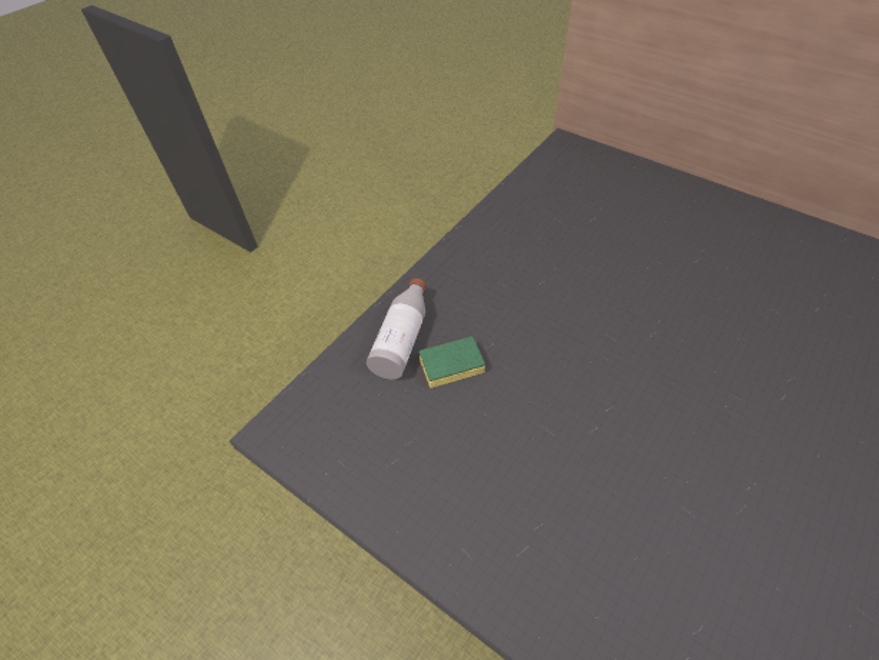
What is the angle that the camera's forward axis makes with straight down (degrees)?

~39 degrees.

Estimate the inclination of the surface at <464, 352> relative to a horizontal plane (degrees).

~0 degrees.

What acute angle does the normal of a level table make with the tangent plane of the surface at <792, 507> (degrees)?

~90 degrees.

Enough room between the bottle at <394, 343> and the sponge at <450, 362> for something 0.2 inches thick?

Yep.

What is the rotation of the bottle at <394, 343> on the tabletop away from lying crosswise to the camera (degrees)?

~75 degrees.

